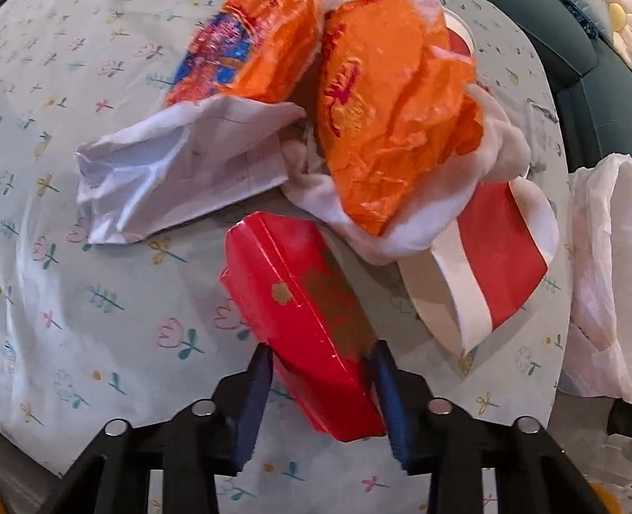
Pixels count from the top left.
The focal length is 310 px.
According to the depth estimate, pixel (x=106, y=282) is 13 centimeters from the camera.
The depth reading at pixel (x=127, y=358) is 12 centimeters.
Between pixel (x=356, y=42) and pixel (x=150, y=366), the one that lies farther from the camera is pixel (x=150, y=366).
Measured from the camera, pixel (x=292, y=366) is 11 centimeters away.
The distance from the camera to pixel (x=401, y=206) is 11 centimeters.
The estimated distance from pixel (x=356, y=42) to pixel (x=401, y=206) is 7 centimeters.
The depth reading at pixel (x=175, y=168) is 11 centimeters.
